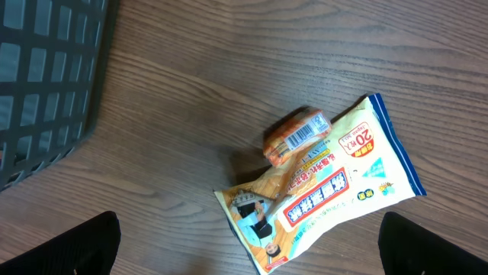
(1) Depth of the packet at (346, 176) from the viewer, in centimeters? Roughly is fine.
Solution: 28
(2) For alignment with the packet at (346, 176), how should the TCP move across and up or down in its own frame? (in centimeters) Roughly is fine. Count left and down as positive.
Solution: (-12, 9)
